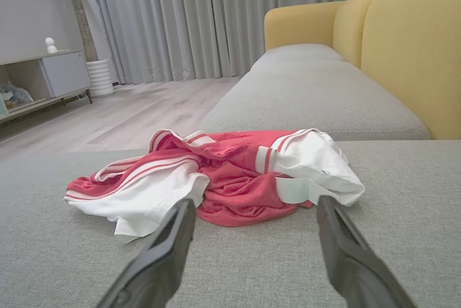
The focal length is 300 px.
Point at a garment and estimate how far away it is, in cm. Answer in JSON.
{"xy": [249, 173], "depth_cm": 29.1}
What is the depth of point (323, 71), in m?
1.15
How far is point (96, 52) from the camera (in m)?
3.24
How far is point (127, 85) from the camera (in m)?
3.87
